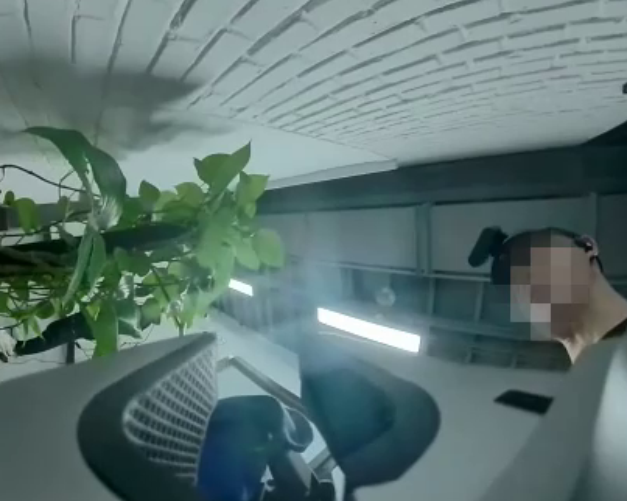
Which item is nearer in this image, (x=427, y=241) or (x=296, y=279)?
(x=427, y=241)

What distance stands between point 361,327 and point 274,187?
185.8 cm

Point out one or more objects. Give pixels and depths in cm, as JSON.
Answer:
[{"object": "plant", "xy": [126, 234], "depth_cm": 55.1}]

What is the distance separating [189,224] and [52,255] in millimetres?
413

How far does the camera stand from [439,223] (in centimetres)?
196.7

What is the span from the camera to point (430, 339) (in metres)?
2.584

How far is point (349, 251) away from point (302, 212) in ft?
2.480

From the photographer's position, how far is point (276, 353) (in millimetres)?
3931

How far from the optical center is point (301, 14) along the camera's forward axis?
0.786ft

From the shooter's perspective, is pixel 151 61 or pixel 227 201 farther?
pixel 227 201

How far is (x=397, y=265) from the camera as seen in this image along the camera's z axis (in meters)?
2.269

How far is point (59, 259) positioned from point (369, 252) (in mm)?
2366

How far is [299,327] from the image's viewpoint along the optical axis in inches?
149.88

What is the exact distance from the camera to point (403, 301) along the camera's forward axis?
2.690 meters

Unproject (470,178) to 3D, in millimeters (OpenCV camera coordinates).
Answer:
(1477, -616, 2002)

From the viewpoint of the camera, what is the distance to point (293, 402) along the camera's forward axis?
295.0cm

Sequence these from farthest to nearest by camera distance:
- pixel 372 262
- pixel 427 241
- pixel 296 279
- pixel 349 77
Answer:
pixel 296 279
pixel 372 262
pixel 427 241
pixel 349 77

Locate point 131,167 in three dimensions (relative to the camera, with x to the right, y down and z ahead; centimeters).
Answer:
(-86.9, -39.0, 87.0)
